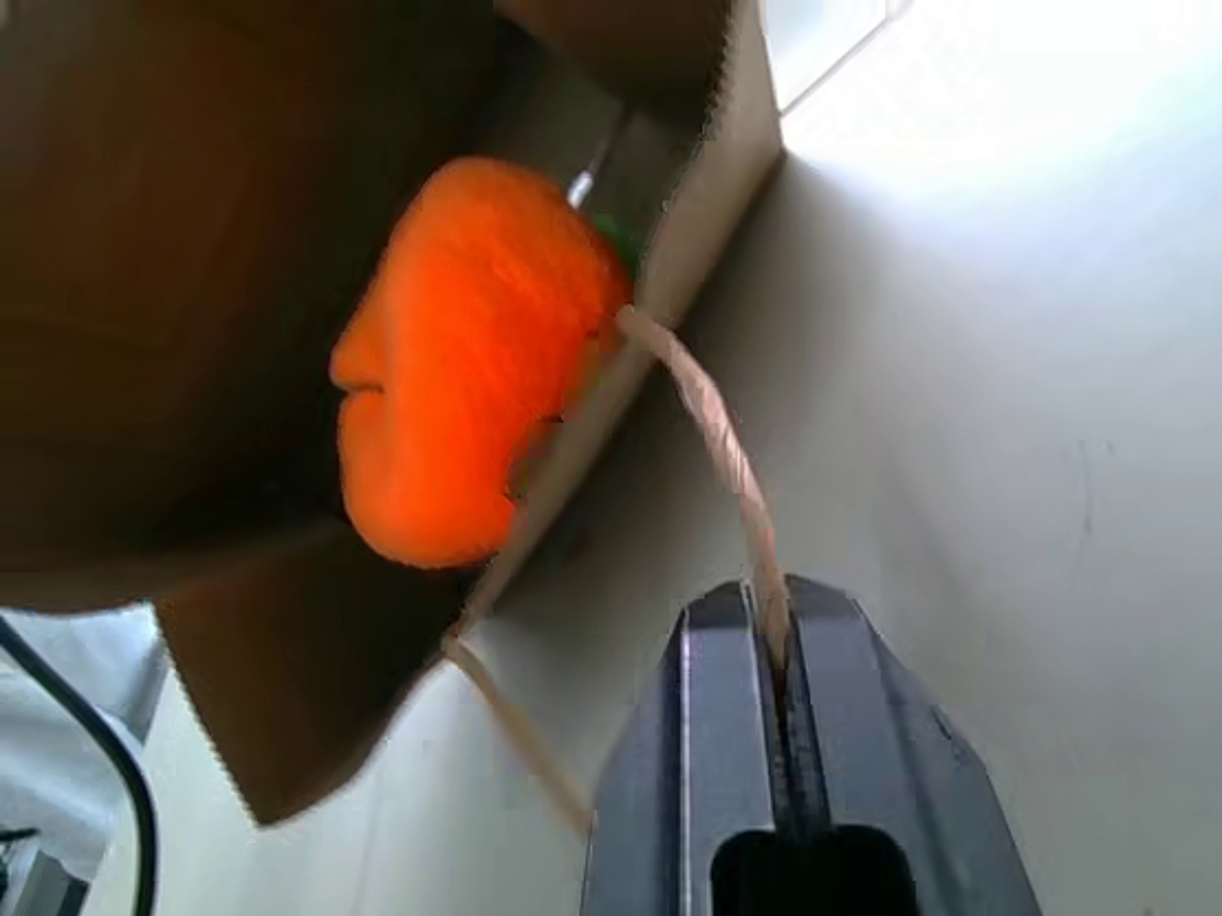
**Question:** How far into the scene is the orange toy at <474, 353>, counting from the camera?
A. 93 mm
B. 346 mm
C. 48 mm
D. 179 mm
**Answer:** D.

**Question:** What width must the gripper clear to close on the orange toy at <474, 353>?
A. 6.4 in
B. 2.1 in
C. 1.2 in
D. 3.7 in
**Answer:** B.

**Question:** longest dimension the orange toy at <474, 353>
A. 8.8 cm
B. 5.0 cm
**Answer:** A.

